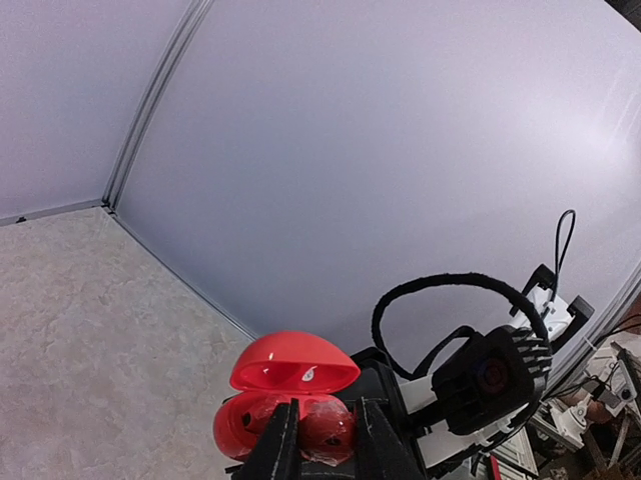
depth at pixel (77, 177)	613 mm
pixel (493, 167) camera distance	539 mm
pixel (77, 177) → pixel (392, 135) length	633 mm
